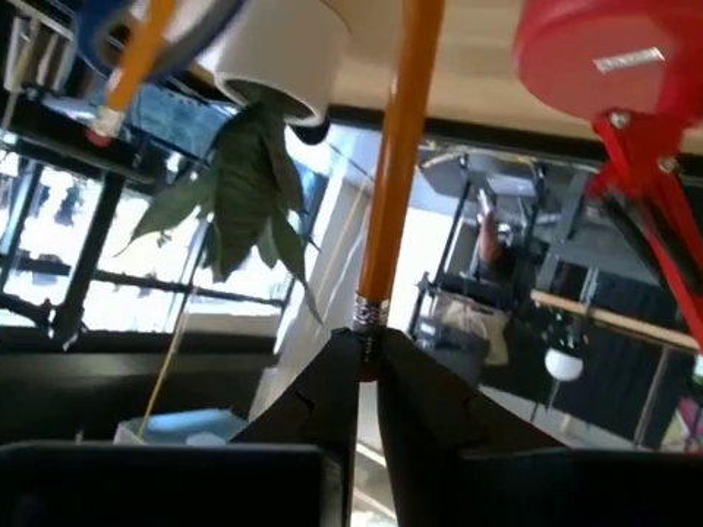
Query: Is the gap between the camera and point (107,201) smaller than 2 metres?
Result: Yes.
Query: Is the gap between the camera and point (150,252) smaller than 5 metres?
Result: Yes.
Query: Is the gap between the camera and point (425,199) smaller than 3.3 metres?
Result: No.
Query: Is the gap between the camera and the pencil @ (396,161) smaller than 0.2 metres?
Result: Yes.
Query: Is the gap between the camera and point (481,363) smaller than 3 metres?
Result: No.
